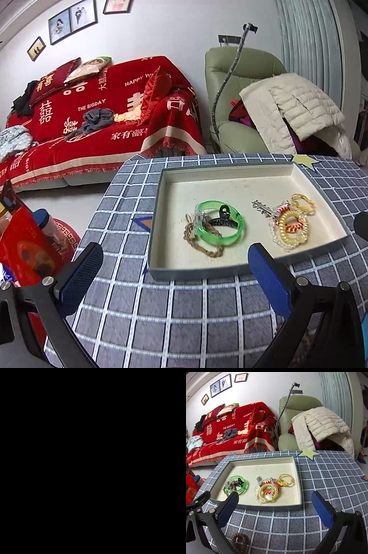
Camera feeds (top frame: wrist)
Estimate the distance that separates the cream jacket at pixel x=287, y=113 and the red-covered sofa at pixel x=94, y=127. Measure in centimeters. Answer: roughly 119.0 cm
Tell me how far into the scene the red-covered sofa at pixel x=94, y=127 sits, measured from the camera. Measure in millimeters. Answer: roughly 1104 mm
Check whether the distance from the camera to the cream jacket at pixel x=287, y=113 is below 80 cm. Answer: yes
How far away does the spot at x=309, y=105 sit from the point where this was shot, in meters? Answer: roughly 0.520 m
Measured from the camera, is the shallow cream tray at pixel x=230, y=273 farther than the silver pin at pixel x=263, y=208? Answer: no
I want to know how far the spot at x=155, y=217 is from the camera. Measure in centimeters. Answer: roughly 23.7 cm
